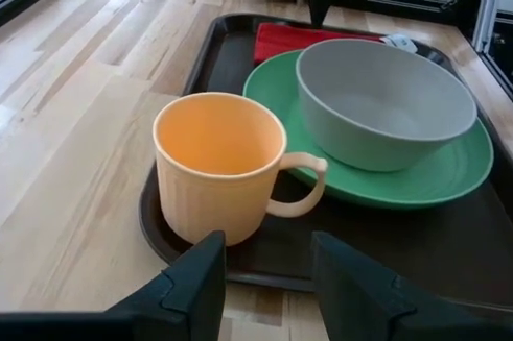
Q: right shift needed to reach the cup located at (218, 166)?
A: No
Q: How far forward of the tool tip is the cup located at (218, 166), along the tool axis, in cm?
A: Roughly 17.6 centimeters.
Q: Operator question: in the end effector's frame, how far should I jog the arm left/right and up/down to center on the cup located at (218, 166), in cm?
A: Left by 3.1 centimeters / down by 2.2 centimeters.
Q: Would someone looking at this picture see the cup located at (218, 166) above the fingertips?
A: Yes.
